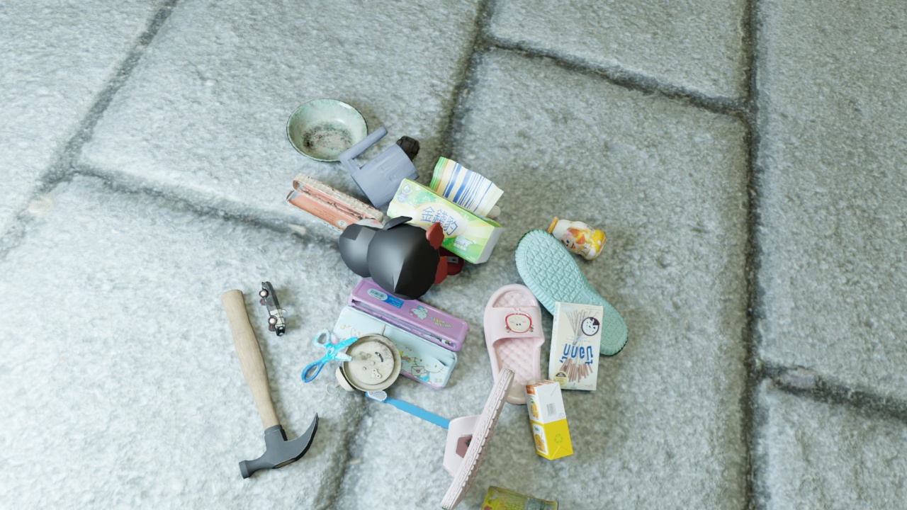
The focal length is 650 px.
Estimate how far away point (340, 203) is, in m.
1.178
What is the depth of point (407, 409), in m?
1.066
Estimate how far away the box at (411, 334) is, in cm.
111.3
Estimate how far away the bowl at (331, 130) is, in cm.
128.8
